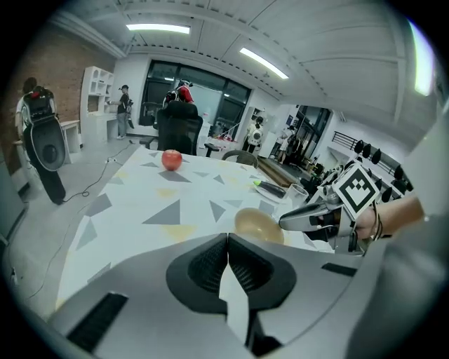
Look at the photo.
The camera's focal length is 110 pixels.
Say the depth of the tan bowl at (257, 225). -> Maybe 25 cm.
Width of the red fruit at (172, 160) please. -> Around 7 cm across.
Please tell me the depth of the red fruit at (172, 160) as seen from the camera. -> Approximately 36 cm.
